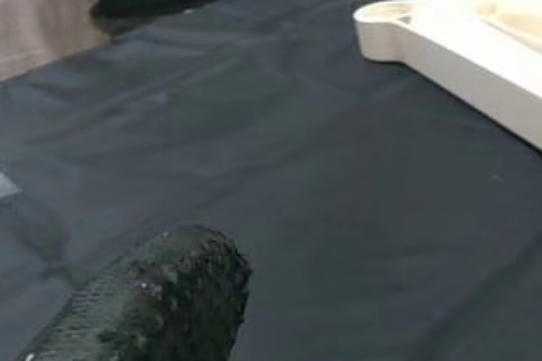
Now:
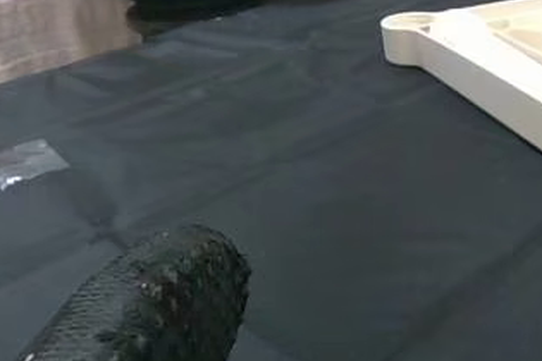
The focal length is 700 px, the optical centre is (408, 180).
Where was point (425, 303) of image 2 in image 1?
[416, 333]
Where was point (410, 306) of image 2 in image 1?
[399, 338]
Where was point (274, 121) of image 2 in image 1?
[244, 124]
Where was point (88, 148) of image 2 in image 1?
[42, 168]
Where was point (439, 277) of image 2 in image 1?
[431, 300]
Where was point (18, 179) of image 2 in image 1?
out of view
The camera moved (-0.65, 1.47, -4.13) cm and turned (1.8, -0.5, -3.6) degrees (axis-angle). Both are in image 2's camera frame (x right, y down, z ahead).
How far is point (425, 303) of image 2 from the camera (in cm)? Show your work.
Same point in image 1: (416, 333)
Lens distortion: small
Without the rotation = (416, 333) rotated by (-1.8, 0.5, 3.6) degrees = (412, 357)
Disparity in y = 357 − 303 = 54 px
Pixels from centre = 357 − 180 = 177 px
Depth = (focal length × move down − pixels from centre × move ahead) ÷ disparity = (700 × 1.47 − 177 × (-4.13)) ÷ 54 = (1029 − (-731.01)) ÷ 54 = 1760.01 ÷ 54 = 32.6 cm
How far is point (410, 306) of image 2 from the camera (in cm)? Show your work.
Same point in image 1: (399, 338)
Lens distortion: small
Without the rotation = (399, 338) rotated by (-1.8, 0.5, 3.6) degrees = (394, 361)
Disparity in y = 361 − 306 = 55 px
Pixels from centre = 361 − 180 = 181 px
Depth = (focal length × move down − pixels from centre × move ahead) ÷ disparity = (700 × 1.47 − 181 × (-4.13)) ÷ 55 = (1029 − (-747.53)) ÷ 55 = 1776.53 ÷ 55 = 32.3 cm
